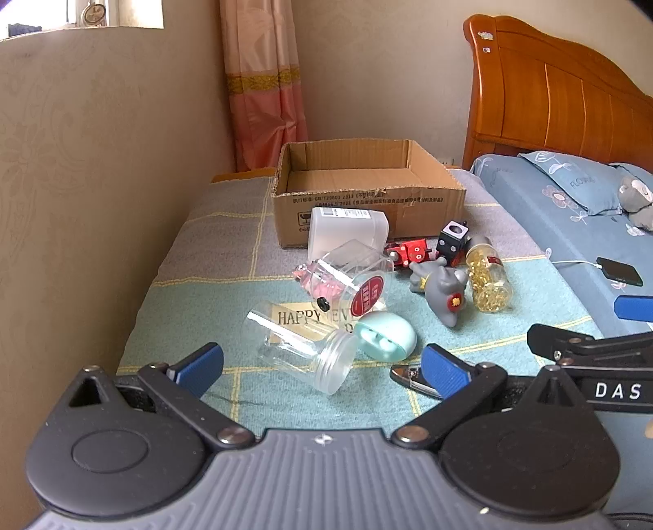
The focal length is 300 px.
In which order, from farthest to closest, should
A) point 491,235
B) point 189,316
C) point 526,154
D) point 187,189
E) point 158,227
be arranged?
1. point 526,154
2. point 187,189
3. point 158,227
4. point 491,235
5. point 189,316

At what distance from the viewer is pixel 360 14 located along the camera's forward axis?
2.752 feet

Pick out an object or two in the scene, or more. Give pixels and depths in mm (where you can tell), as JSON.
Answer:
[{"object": "clear empty jar", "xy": [300, 351]}, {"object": "nail clipper", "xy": [408, 379], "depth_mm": 241}, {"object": "mint green egg-shaped case", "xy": [386, 336], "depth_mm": 260}]

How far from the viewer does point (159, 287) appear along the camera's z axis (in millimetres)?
348

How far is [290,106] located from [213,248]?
640mm

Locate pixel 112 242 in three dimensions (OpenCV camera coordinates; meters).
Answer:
(-0.286, -0.043, 0.339)

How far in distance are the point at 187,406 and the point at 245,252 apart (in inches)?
13.38

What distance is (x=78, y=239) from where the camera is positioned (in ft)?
0.891

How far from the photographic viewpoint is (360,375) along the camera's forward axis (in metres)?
0.255

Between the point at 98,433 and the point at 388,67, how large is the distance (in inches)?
51.61

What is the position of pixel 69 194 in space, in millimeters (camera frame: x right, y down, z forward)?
(-290, -91, 247)

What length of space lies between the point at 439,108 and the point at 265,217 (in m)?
1.060

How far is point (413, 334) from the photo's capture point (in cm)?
26.4

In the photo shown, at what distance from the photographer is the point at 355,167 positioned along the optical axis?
1.875 ft

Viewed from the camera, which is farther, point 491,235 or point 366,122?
point 366,122

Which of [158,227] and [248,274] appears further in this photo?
[158,227]

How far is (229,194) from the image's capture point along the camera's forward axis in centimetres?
52.4

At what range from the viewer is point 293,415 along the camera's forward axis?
0.746ft
